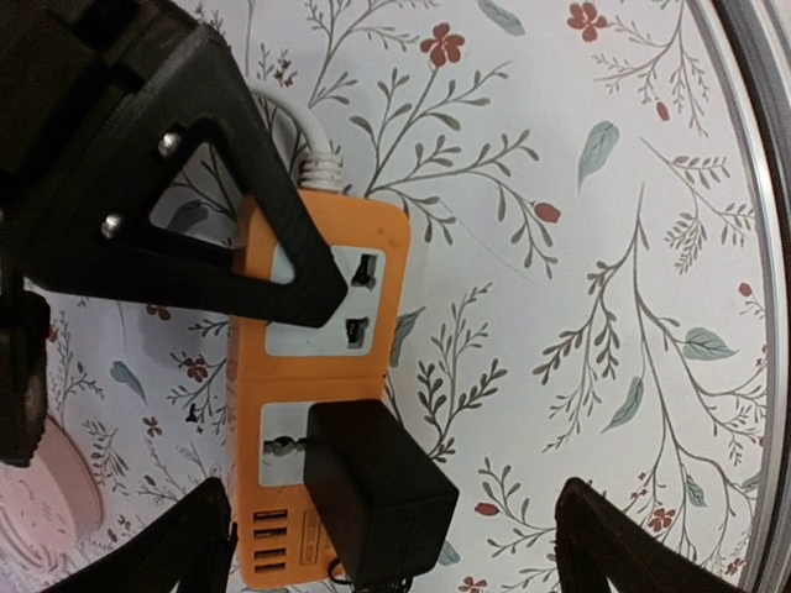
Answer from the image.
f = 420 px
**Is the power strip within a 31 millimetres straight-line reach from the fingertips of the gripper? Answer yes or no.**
no

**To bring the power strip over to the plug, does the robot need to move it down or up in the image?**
down

